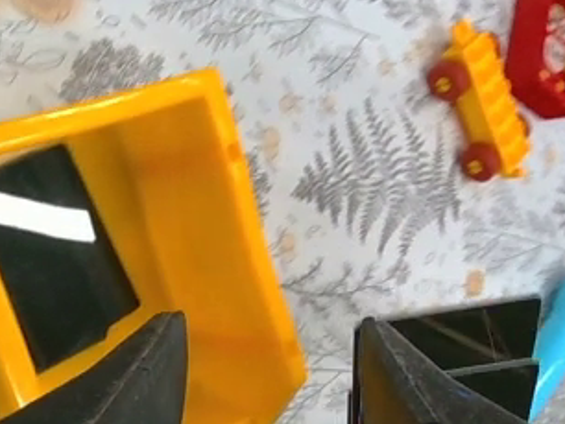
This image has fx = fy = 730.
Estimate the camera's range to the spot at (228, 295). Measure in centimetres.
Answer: Maybe 32 centimetres.
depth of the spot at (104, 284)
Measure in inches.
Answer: 13 inches or so.
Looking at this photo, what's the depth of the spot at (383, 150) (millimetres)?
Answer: The camera is 471 millimetres from the spot at (383, 150).
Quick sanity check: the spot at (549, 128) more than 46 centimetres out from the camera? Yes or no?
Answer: yes
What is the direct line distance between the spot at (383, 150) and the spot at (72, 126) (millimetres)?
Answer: ~258 millimetres
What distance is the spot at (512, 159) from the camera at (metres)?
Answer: It's 0.51 metres away.
